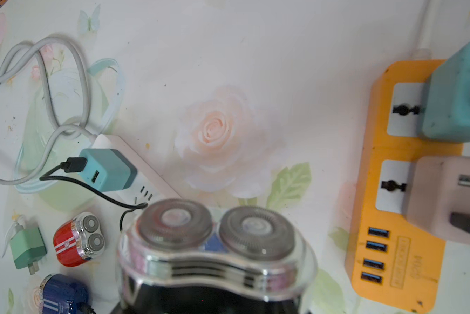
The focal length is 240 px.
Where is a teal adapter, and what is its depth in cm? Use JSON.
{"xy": [108, 172], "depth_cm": 22.5}
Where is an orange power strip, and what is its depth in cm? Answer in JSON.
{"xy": [393, 266], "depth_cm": 16.7}
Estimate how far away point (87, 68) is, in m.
0.328
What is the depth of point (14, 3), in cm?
39.6
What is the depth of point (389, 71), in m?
0.166
